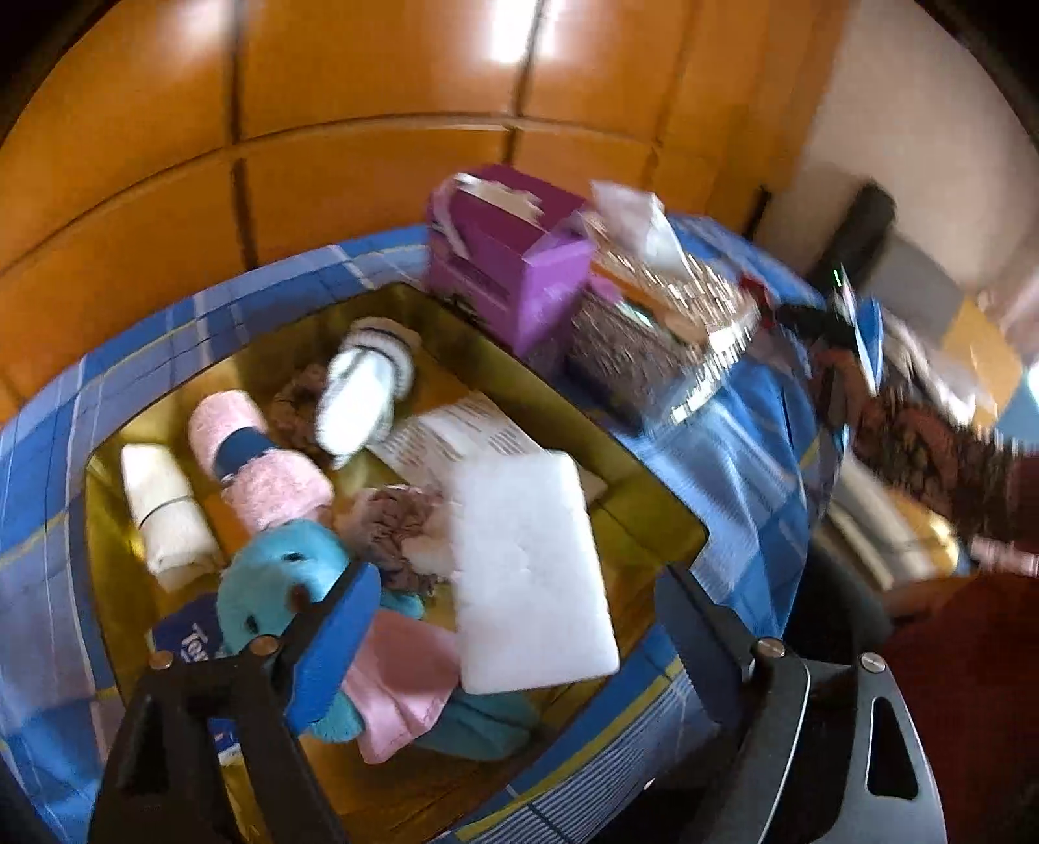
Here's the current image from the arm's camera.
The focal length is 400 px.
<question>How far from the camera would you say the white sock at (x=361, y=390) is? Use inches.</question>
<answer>8.6</answer>
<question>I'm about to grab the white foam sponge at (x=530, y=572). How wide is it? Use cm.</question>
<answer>5.3</answer>
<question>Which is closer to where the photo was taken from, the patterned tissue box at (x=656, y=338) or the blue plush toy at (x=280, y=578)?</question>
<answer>blue plush toy</answer>
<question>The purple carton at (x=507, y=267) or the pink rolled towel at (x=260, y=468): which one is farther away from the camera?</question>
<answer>purple carton</answer>
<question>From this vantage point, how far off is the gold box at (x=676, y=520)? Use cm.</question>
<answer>19.5</answer>
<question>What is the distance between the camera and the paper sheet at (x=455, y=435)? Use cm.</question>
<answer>21.8</answer>
